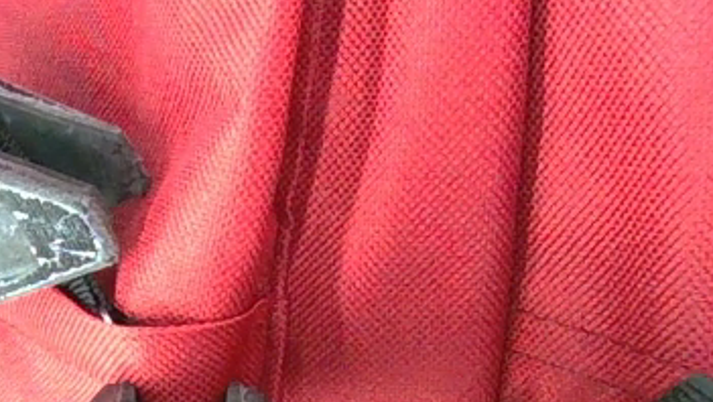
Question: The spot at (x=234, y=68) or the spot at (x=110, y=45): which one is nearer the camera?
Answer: the spot at (x=234, y=68)

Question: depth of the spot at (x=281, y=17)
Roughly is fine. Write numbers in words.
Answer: twelve centimetres

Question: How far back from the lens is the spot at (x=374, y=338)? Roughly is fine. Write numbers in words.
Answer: fourteen centimetres

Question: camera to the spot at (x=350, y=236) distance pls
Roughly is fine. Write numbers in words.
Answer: fourteen centimetres

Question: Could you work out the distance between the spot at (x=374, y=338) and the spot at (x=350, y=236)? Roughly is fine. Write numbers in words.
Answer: two centimetres

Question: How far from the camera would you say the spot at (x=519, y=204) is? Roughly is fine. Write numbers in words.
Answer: fourteen centimetres

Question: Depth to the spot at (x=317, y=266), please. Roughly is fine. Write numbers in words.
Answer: fourteen centimetres

